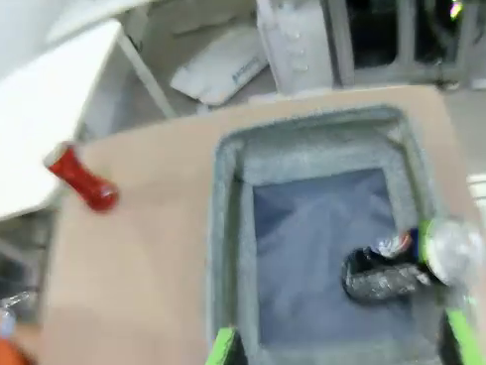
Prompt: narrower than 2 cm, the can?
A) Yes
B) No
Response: B

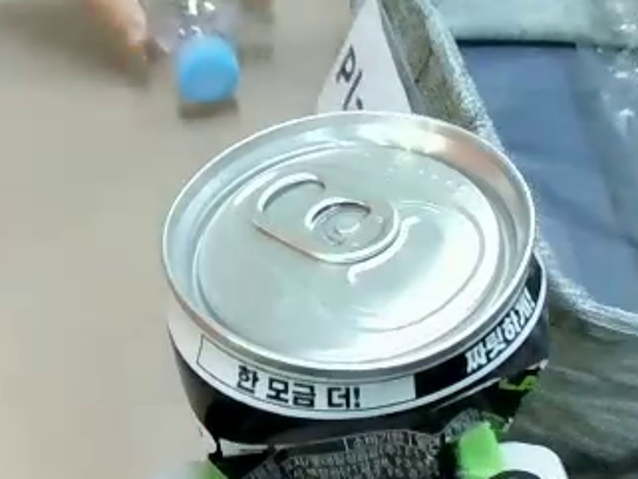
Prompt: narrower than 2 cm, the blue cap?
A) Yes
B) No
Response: B

